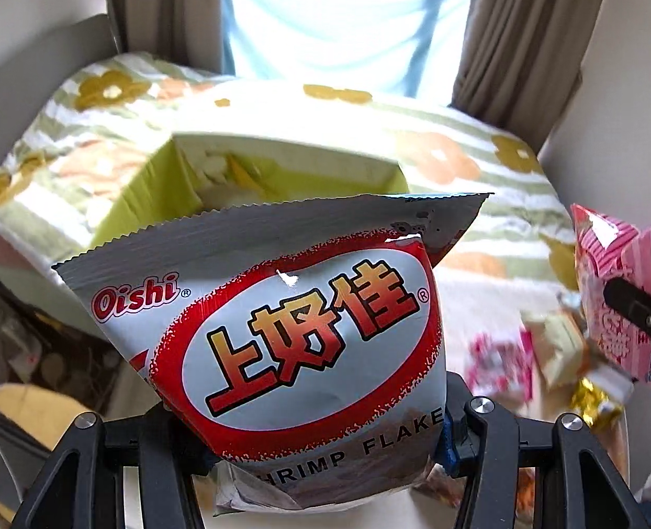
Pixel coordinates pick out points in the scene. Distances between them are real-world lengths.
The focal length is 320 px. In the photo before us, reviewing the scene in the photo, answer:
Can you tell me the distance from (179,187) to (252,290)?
39.2 centimetres

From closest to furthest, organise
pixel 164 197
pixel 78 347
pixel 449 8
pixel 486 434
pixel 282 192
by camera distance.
pixel 486 434, pixel 164 197, pixel 282 192, pixel 78 347, pixel 449 8

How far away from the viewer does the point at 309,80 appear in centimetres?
136.1

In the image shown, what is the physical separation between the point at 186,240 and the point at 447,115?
1.289 meters

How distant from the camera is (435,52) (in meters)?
1.199

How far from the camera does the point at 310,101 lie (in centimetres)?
102.8

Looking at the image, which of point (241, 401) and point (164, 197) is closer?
point (241, 401)

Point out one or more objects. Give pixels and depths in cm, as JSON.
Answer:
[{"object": "yellow-green box", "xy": [147, 192], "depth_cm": 33.1}]

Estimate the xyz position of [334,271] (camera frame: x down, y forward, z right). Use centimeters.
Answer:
(0.2, 7.4, 0.2)

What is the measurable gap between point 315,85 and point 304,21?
15.48 inches

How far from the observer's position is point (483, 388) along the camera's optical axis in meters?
0.310

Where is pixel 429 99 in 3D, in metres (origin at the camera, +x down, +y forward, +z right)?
(-0.815, 1.386, 0.512)

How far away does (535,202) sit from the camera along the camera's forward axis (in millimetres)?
867

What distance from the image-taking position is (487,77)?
3.566 ft

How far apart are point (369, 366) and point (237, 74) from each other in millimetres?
1684

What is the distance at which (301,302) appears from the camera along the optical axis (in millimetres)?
70

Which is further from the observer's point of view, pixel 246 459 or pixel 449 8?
pixel 449 8

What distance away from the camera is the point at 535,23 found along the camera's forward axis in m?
0.819
